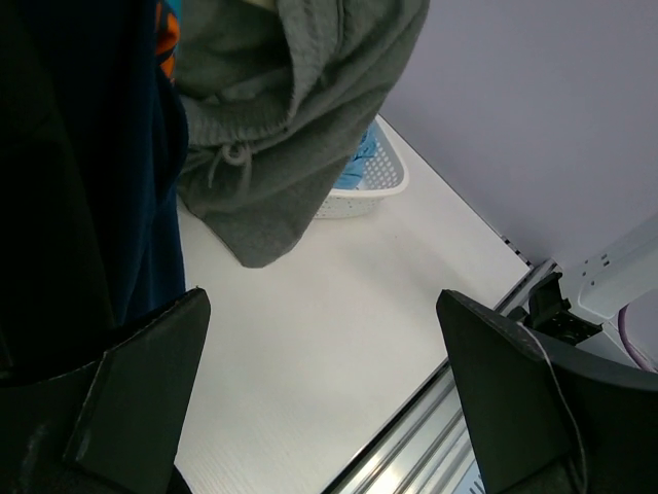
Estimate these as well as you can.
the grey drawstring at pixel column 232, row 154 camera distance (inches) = 15
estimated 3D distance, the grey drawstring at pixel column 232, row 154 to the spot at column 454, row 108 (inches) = 25
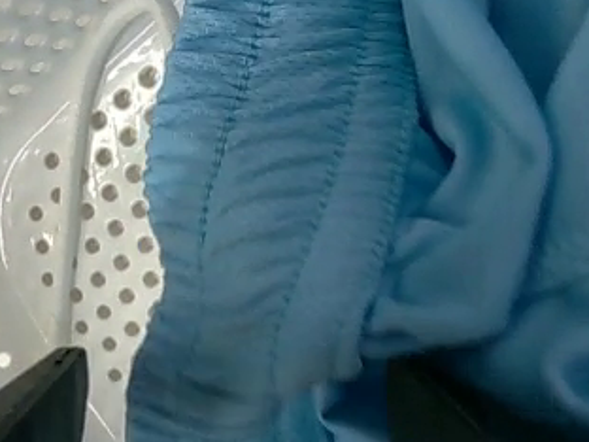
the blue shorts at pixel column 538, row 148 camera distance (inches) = 4
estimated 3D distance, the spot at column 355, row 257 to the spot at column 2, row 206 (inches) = 7
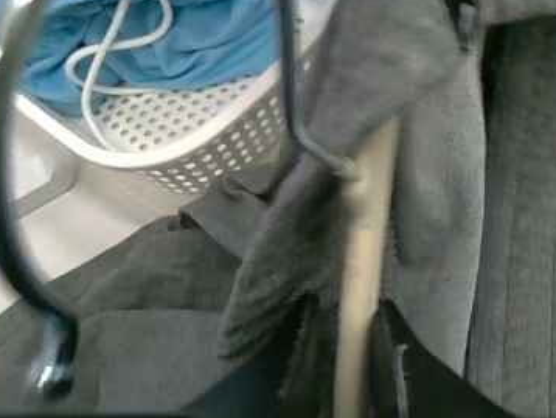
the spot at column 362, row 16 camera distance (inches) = 4
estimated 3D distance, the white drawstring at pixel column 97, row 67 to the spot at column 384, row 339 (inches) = 16
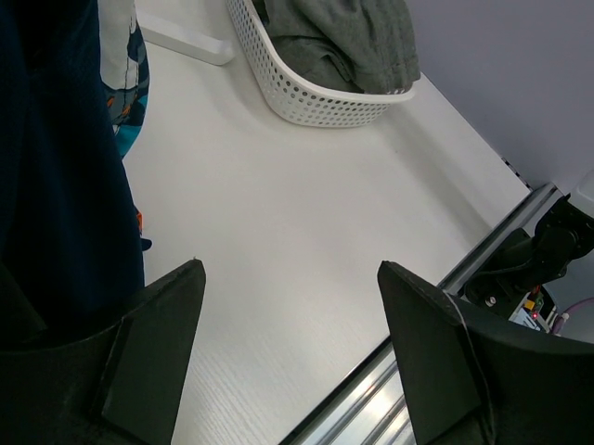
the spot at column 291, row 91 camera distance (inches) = 17
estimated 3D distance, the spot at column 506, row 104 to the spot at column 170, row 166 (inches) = 26
